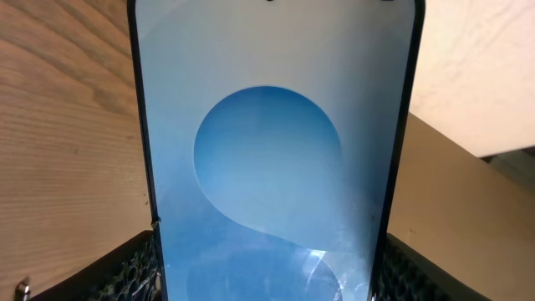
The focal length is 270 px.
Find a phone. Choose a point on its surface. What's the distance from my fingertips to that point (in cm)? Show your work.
Where the fingertips would meet: at (266, 247), depth ≈ 9.5 cm
Phone: at (273, 79), depth ≈ 7.4 cm
Ahead = object depth - fingertip depth = 7.4 - 9.5 = -2.1 cm
Right of the fingertips ≈ 0.2 cm
Down from the fingertips ≈ -5.3 cm
Straight-line distance = √(ahead² + right² + down²) = √((-2.1)² + 0.2² + (-5.3)²) = 5.7 cm
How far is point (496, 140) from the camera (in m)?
0.635
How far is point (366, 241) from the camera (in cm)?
8.5
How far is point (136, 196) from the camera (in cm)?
27.5
